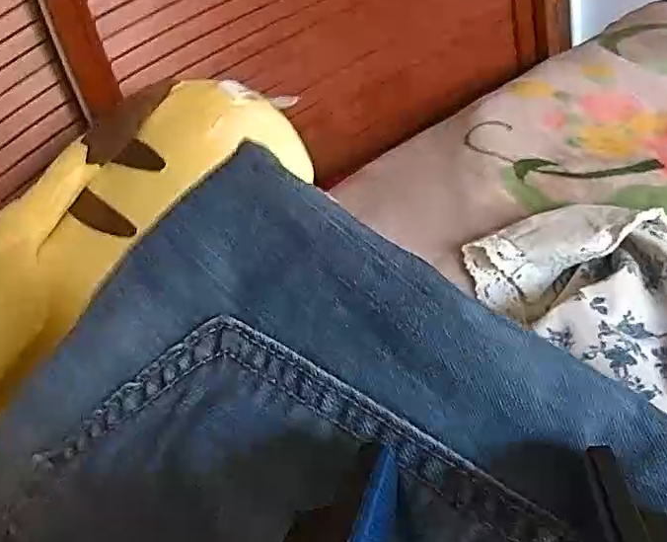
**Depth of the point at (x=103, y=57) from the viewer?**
about 54.3 cm

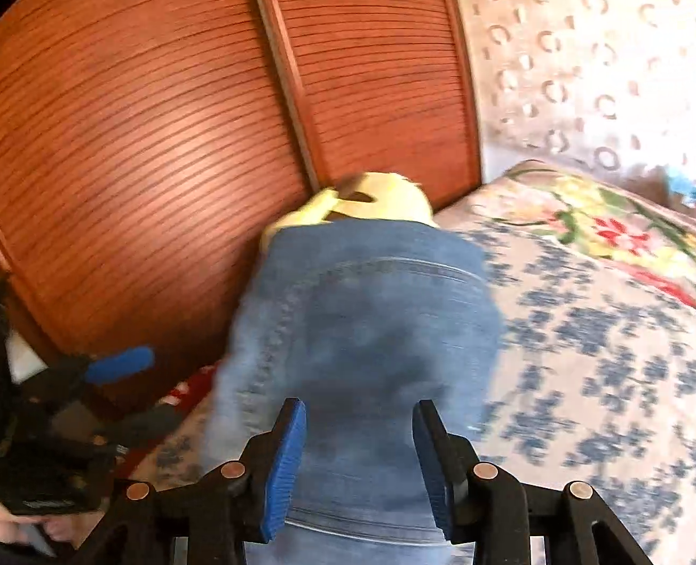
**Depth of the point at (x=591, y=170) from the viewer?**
about 153.5 cm

